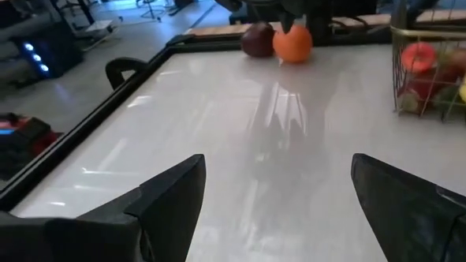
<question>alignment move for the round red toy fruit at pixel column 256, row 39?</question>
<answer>left by 0.8 centimetres; up by 3.6 centimetres</answer>
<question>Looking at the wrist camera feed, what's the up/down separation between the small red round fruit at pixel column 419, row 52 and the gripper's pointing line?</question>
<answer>up by 2.7 centimetres</answer>
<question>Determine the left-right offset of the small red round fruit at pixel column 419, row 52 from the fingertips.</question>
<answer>right by 21.6 centimetres</answer>
